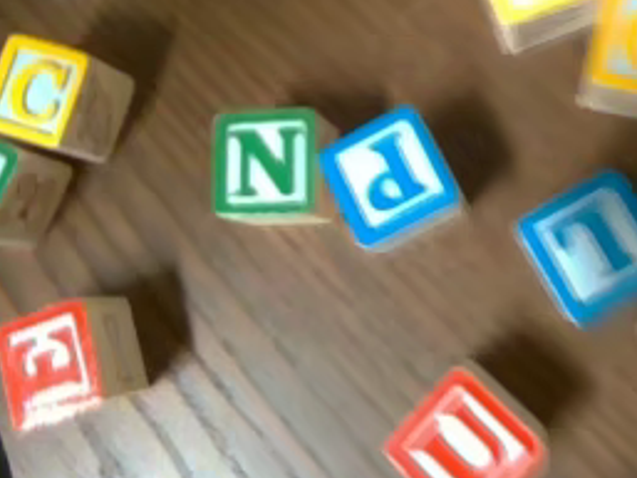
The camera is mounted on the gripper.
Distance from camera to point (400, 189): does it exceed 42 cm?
No.
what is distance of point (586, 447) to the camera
Approx. 22.6 cm.
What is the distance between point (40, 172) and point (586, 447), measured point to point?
Approx. 18.3 cm.
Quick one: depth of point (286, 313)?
Approx. 25.1 cm.
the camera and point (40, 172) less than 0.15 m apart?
No.
